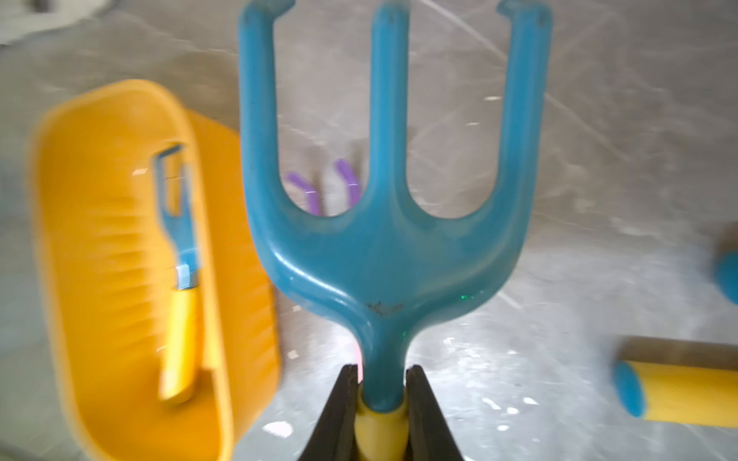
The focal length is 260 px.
### Ranking the spot at pixel column 220, row 292 and the spot at pixel column 107, row 279 by distance from the camera, which comes out farther? Reply in plain English.
The spot at pixel column 107, row 279 sits farther back.

### Is the spot at pixel column 644, row 176 nearer the camera than the spot at pixel column 295, row 121, or is it the reverse? Reply in plain English.
The spot at pixel column 644, row 176.

### i need the depth for the spot at pixel column 260, row 436
A rough figure will do. Reply in plain English.
It's roughly 233 millimetres from the lens.

